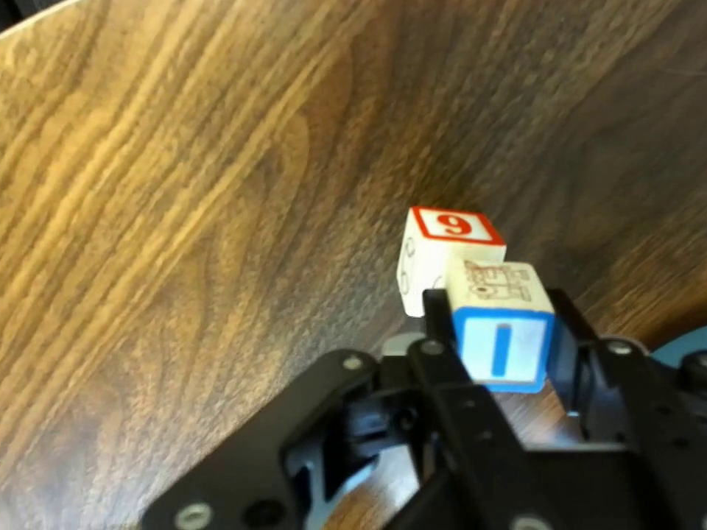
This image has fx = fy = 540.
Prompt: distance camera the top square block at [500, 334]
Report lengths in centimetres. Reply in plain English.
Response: The top square block at [500, 334] lies at roughly 14.9 centimetres from the camera.

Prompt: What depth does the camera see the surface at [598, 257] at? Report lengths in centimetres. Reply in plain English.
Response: Measured from the camera, the surface at [598, 257] is 22.0 centimetres away.

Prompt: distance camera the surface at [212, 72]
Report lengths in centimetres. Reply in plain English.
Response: Seen from the camera, the surface at [212, 72] lies at a depth of 17.6 centimetres.

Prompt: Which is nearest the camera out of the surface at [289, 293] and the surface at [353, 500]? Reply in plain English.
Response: Weighing the surface at [289, 293] against the surface at [353, 500] for camera distance, the nearer is the surface at [289, 293].

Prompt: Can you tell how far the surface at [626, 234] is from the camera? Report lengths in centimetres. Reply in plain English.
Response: The surface at [626, 234] is at a depth of 21.5 centimetres.

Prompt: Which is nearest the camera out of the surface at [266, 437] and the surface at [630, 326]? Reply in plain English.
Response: Of the surface at [266, 437] and the surface at [630, 326], the shallower in depth is the surface at [266, 437].

